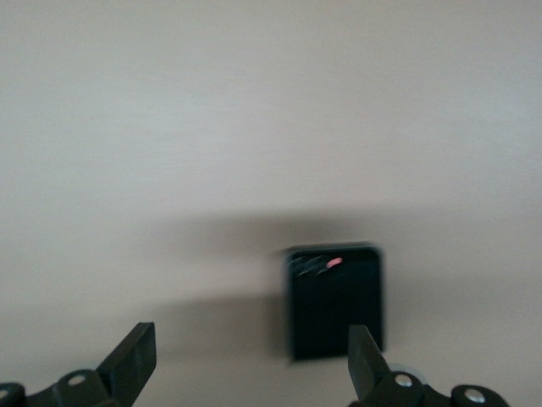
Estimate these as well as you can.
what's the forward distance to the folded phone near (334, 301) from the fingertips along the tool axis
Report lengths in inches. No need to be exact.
2 in
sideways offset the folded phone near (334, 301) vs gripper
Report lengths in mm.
right 50 mm
